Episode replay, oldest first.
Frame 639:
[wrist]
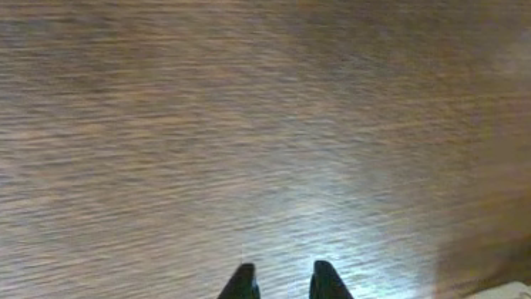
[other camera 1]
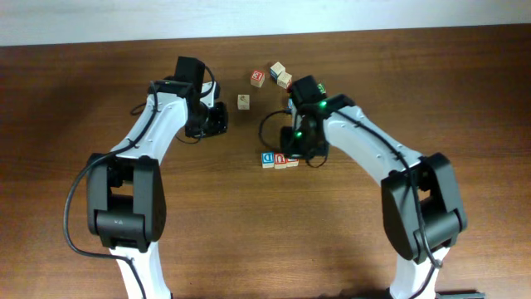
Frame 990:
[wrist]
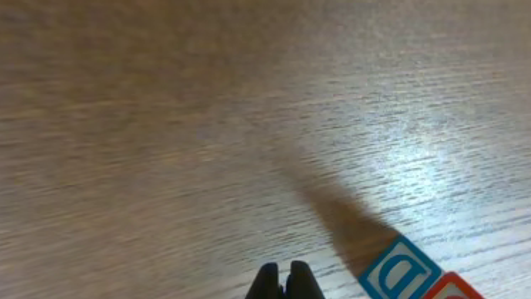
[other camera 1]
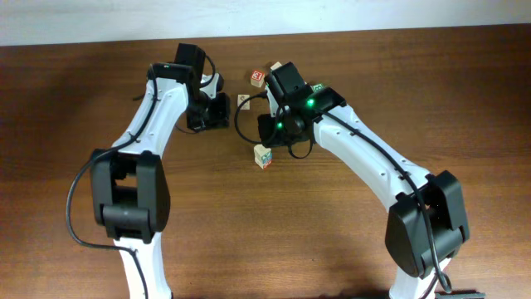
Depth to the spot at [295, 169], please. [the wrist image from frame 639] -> about 14.5 cm
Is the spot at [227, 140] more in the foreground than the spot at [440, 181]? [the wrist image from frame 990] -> yep
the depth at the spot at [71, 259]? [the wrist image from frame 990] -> about 16.0 cm
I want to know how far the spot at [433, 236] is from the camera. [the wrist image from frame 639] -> about 17.2 cm
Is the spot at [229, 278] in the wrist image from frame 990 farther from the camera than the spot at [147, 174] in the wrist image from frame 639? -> yep
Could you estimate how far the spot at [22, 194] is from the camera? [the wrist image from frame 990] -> about 14.6 cm
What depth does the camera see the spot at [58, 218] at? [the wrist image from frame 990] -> about 15.3 cm
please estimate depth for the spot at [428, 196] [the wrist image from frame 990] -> about 20.8 cm
